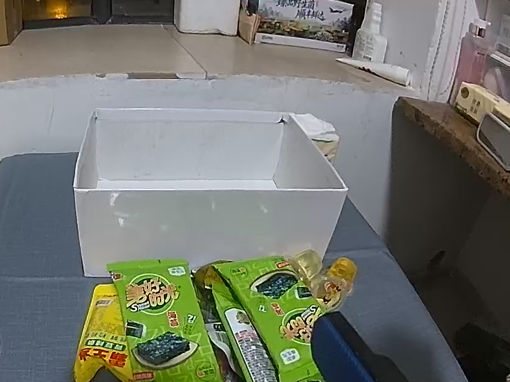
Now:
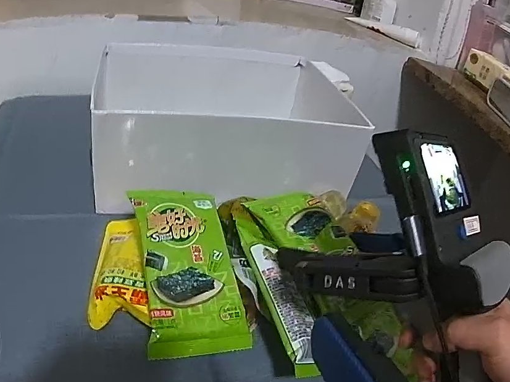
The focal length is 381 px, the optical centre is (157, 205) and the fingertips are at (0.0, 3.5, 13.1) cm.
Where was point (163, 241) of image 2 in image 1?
[141, 310]
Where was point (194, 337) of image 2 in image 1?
out of view
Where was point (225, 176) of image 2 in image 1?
[203, 239]
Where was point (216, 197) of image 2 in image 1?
[191, 263]
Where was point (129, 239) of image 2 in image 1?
[113, 303]
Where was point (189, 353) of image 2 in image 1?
out of view
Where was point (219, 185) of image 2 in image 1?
[196, 249]
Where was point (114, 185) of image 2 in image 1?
[99, 252]
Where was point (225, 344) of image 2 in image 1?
out of view
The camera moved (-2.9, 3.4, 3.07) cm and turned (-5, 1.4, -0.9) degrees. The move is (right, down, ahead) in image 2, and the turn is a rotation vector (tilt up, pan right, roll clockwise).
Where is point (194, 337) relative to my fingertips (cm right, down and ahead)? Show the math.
In image 1: out of view, so can't triangulate
Depth by eye ≈ 25.2 cm
Right of the camera ≈ 2.6 cm
Down from the camera ≈ 9.2 cm
From the fingertips = (right, down, depth) − fingertips = (2.6, 9.2, 25.2) − (0.0, 3.5, 13.1) = (2.6, 5.7, 12.1) cm
Is that point where the fingertips would close? no
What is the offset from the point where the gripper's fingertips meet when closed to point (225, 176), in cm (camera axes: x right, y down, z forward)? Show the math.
In image 1: (203, 239)
Lens distortion: small
Corrected for the turn = (203, 239) rotated by (5, -1.4, 0.9) degrees = (193, 206)
Disparity in x = 193 − 225 = -32 px
Pixels from centre = 193 − 157 = 36 px
Depth = (focal length × move right − pixels from centre × move ahead) ÷ disparity = (381 × (-2.9) − 36 × 3.07) ÷ (-32) = (-1104.9 − 110.52) ÷ (-32) = -1215.42 ÷ (-32) = 38.0 cm
Right of the camera = (x − centre x) × depth ÷ focal length = (225 − 157) × 38.0 ÷ 381 = 6.8 cm
Down from the camera = (y − centre y) × depth ÷ focal length = (176 − 205) × 38.0 ÷ 381 = -2.9 cm
From the fingertips = (right, down, depth) − fingertips = (6.8, -2.9, 38.0) − (0.0, 3.5, 13.1) = (6.8, -6.4, 24.9) cm
Is that point where the fingertips would close? no
